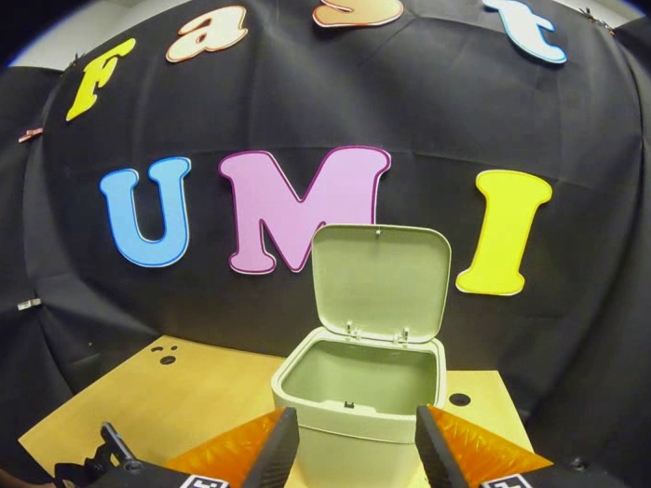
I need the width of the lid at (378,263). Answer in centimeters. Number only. 18.7
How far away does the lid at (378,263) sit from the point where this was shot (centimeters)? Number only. 39.7
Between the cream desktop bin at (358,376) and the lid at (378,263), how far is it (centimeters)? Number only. 23.5
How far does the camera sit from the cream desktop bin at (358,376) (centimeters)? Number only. 49.9
